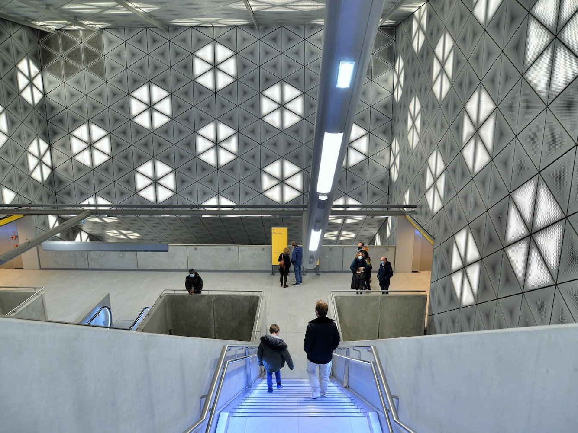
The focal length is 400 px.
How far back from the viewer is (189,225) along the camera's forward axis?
867 inches

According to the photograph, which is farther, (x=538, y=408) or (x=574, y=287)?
(x=574, y=287)

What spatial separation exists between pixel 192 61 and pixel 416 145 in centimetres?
1130

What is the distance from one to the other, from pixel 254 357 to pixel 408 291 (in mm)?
6025

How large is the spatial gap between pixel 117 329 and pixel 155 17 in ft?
55.8

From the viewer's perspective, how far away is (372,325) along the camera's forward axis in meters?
13.9

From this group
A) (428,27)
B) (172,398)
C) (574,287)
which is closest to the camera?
(172,398)

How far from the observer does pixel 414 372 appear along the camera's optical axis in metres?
5.01

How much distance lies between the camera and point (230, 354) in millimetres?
7794

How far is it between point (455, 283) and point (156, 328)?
8984 mm

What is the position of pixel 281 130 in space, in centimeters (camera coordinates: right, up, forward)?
(-38, 424, 1995)

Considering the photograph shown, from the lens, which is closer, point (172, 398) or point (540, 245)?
point (172, 398)

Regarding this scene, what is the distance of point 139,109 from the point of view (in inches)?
786

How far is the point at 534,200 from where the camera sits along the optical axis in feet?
23.8

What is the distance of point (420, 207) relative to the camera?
14.6 m

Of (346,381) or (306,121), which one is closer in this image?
(346,381)

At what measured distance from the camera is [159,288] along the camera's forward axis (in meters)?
15.8

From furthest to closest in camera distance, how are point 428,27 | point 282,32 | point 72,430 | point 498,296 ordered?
1. point 282,32
2. point 428,27
3. point 498,296
4. point 72,430

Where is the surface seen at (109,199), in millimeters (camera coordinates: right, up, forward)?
(-9321, 901, 21161)

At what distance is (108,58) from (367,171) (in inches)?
540

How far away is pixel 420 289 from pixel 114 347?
14.5m

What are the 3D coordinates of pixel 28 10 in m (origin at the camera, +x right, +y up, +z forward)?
(-10.02, 7.92, 15.69)

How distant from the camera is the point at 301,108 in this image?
19586mm
